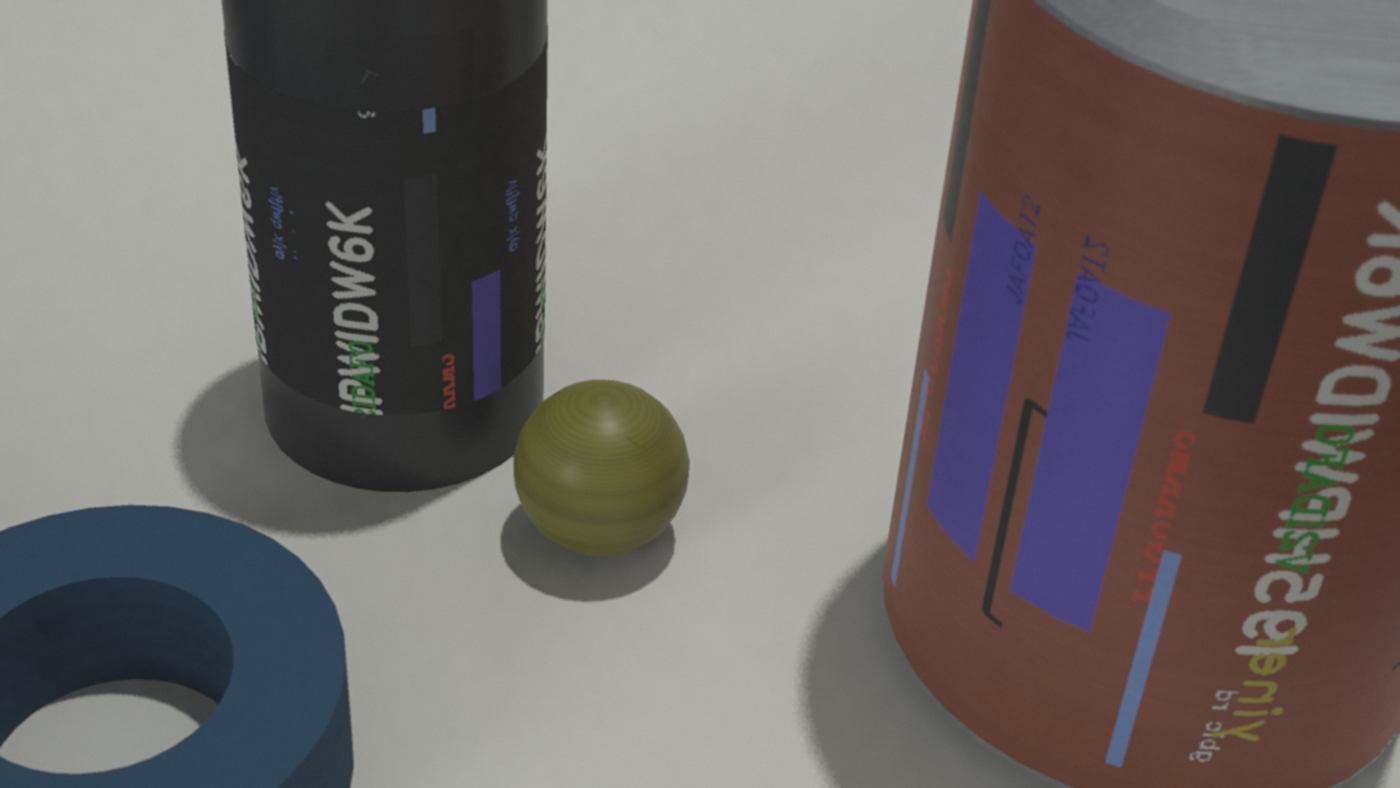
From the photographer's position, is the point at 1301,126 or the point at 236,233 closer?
the point at 1301,126

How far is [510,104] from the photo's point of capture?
26.8 cm

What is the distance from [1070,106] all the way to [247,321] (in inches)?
6.54

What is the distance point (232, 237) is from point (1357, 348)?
204 mm

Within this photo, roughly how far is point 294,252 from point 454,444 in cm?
3.9

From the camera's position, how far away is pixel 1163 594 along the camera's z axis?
233 mm

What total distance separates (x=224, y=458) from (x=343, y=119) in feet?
0.223

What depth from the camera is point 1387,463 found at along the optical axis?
22.0 centimetres

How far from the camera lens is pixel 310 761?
0.238 meters

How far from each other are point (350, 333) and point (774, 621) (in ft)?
0.234

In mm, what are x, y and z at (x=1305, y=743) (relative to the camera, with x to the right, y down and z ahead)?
(75, 43, 250)

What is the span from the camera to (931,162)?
1.241ft

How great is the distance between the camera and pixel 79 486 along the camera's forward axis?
11.70 inches

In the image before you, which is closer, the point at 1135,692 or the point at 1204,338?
the point at 1204,338

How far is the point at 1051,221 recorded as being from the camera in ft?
0.709

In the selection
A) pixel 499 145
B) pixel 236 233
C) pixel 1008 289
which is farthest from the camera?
pixel 236 233

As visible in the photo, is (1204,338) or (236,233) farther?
(236,233)

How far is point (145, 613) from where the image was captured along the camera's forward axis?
10.28 inches

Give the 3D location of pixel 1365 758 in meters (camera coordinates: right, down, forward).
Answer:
(0.086, 0.047, 0.261)

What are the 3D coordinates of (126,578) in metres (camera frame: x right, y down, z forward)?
(-0.073, 0.023, 0.257)

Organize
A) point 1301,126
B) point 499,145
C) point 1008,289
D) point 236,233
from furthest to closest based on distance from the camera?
point 236,233 > point 499,145 > point 1008,289 > point 1301,126

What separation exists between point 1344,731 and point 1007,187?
0.279 feet

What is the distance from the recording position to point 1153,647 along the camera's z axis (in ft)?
0.783
